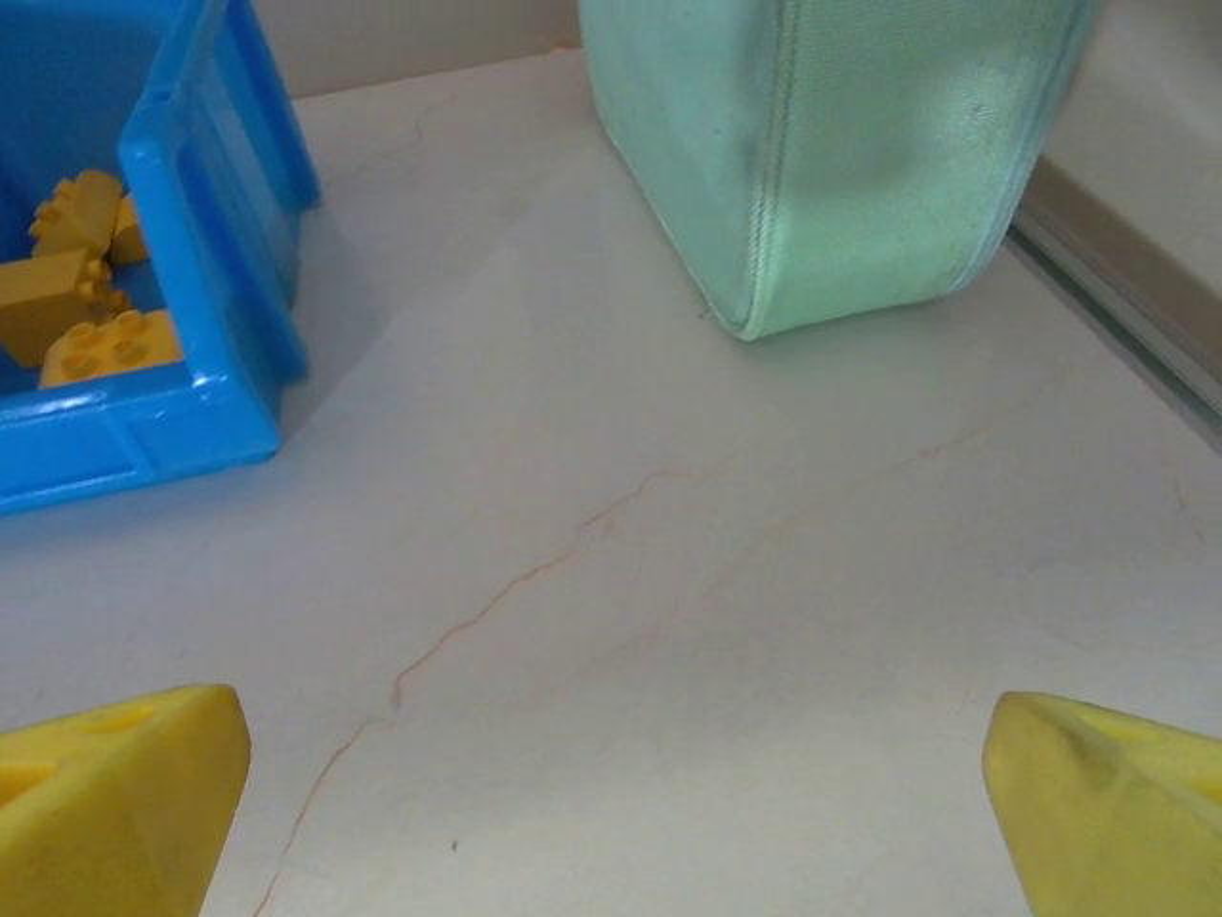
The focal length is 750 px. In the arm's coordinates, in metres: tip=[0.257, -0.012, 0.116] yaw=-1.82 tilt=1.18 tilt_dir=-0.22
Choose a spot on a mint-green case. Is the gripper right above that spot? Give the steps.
Mint-green case: at (829, 153)
Going straight down, the gripper lands at: (647, 900)
Error right in the image ≈ 0.061 m
Error up in the image ≈ 0.175 m
Image right, in the arm's axes = (cos(yaw), sin(yaw)) = (cos(-1.82), sin(-1.82)) = (-0.247, -0.969)
Image up, in the arm's axes = (-sin(yaw), cos(yaw)) = (0.969, -0.247)
Move = error right × image right + error up × image up = 0.061 × (-0.247, -0.969) + 0.175 × (0.969, -0.247) = (0.155, -0.102) m
Target = tip + move = (0.257, -0.012) + (0.155, -0.102) = (0.412, -0.114) m
Length of the move = √(0.155² + (-0.102)²) = 0.186 m
Lined up (within 0.02 m)? 0.186 ≥ 0.02, so no
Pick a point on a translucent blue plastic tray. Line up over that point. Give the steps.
Translucent blue plastic tray: at (159, 94)
Going straight down, the gripper lands at: (647, 900)
Error right in the image ≈ -0.139 m
Error up in the image ≈ 0.195 m
Image right, in the arm's axes = (cos(yaw), sin(yaw)) = (cos(-1.82), sin(-1.82)) = (-0.247, -0.969)
Image up, in the arm's axes = (-sin(yaw), cos(yaw)) = (0.969, -0.247)
Move = error right × image right + error up × image up = -0.139 × (-0.247, -0.969) + 0.195 × (0.969, -0.247) = (0.223, 0.087) m
Target = tip + move = (0.257, -0.012) + (0.223, 0.087) = (0.480, 0.075) m
Length of the move = √(0.223² + 0.087²) = 0.239 m
Lined up to begin with (within 0.02 m)? 0.239 ≥ 0.02, so no
